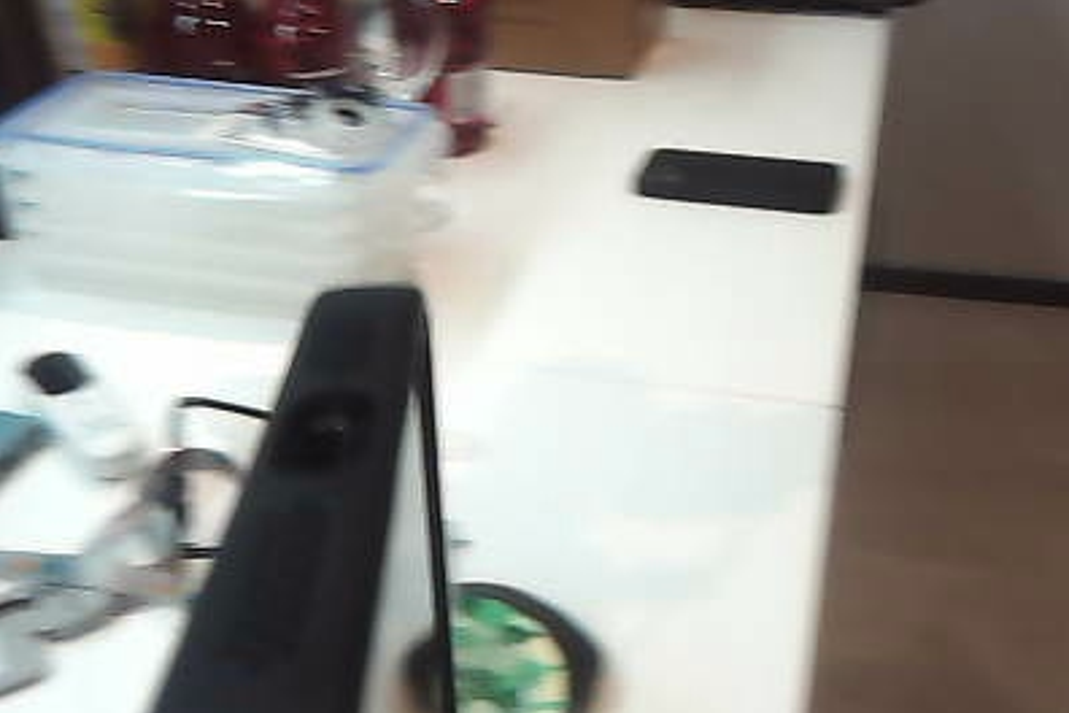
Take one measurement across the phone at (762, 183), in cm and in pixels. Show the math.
True span ≈ 15.8 cm
Opposite edges: (641, 172), (838, 190)
Apparent span = √((838 - 641)² + (190 - 172)²) = 198 px
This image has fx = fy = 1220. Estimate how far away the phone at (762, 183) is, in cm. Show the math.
Depth = focal length · true span / apparent span = 1220 · 15.8 / 198 = 97.4 cm
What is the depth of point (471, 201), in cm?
100.2
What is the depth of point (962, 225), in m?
2.34
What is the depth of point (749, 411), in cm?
73.3
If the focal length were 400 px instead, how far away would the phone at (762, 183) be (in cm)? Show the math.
Depth = focal length · true span / apparent span = 400 · 15.8 / 198 = 31.9 cm
